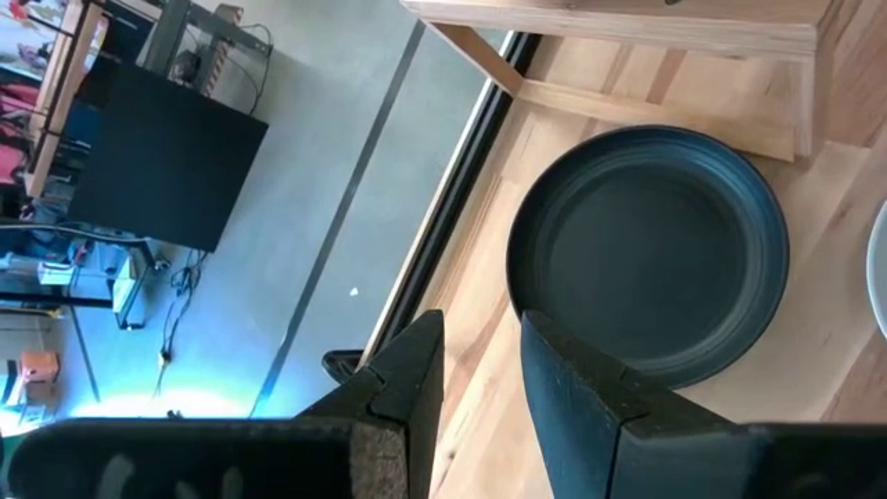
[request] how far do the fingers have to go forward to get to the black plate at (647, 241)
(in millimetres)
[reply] about 225mm
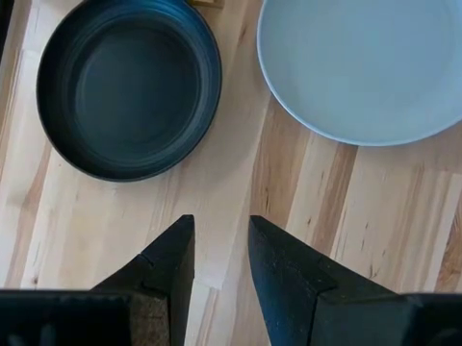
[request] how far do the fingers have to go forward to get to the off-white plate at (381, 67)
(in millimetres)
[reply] about 198mm
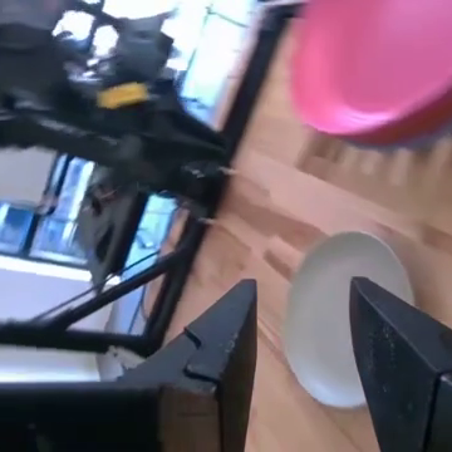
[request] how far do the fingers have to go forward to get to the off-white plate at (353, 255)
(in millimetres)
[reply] about 352mm
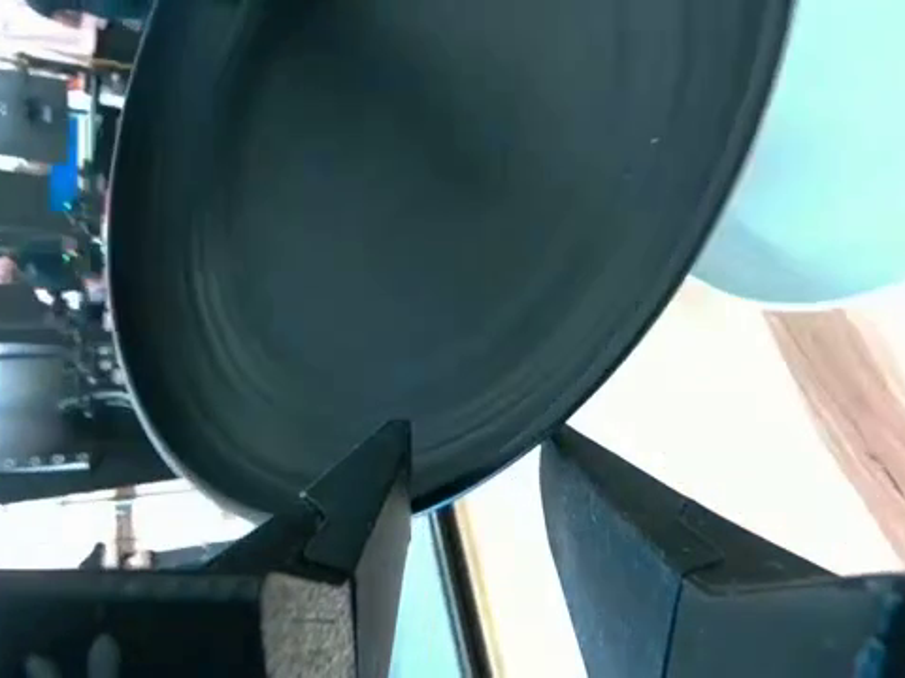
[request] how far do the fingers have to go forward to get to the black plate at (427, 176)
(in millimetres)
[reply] about 63mm
